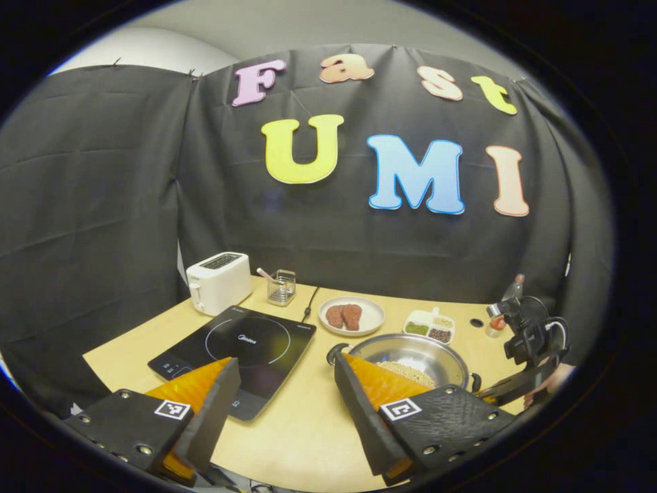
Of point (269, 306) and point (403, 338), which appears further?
point (269, 306)

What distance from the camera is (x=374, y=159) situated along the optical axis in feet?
2.422

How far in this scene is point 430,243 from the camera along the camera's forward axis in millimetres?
779

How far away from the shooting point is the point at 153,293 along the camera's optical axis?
2.659ft

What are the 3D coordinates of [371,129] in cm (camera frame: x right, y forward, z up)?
(18.5, 70.7, 49.6)

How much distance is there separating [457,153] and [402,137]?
22.6 centimetres

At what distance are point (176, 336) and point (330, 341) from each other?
447 mm

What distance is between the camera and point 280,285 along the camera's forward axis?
0.720m

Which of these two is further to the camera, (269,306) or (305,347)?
(269,306)

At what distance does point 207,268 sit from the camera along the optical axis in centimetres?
62.8

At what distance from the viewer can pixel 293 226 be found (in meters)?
0.882

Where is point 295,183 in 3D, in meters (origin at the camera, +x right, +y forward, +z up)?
(-0.123, 0.821, 0.284)

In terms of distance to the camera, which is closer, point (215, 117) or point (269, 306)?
point (269, 306)

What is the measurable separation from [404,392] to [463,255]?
0.832 m

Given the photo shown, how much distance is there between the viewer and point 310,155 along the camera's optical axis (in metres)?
0.787

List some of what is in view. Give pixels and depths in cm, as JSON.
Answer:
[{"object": "pot", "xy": [411, 352], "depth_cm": 46.5}, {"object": "cooktop", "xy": [241, 342], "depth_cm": 45.0}]

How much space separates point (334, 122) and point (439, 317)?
87.3cm

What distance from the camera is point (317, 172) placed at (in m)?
0.789
